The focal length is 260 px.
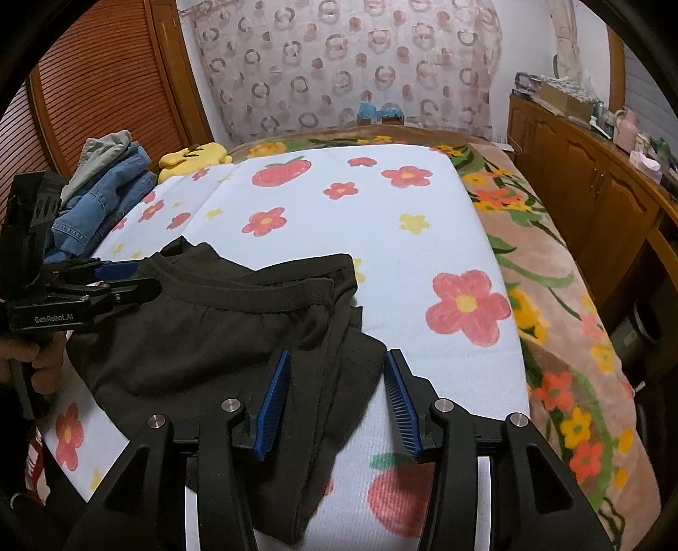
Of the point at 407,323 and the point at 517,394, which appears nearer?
the point at 517,394

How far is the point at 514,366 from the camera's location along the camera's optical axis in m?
0.106

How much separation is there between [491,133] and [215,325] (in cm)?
207.3

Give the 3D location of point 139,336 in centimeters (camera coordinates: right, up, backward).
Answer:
(-11.9, -2.8, -12.3)

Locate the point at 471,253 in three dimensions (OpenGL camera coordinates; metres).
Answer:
(0.085, 0.023, -0.156)

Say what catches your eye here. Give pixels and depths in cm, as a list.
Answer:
- white flower-and-strawberry sheet (339, 221): 19.4 cm
- yellow plush toy (195, 156): 93.4 cm
- flowered brown blanket (559, 321): 36.7 cm

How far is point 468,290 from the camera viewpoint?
0.453 feet

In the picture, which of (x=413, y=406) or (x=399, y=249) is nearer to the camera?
(x=413, y=406)

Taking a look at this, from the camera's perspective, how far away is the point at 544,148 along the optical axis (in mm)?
1014

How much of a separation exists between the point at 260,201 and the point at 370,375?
0.194 meters

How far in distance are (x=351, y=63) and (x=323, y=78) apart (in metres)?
0.228

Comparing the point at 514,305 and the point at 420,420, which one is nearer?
the point at 420,420

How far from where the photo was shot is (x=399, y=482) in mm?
87

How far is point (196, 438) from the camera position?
61 millimetres

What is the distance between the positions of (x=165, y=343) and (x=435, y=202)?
0.213m

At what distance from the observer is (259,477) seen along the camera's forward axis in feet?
0.266

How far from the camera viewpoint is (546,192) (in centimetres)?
109.9

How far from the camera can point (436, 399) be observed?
7.9 cm
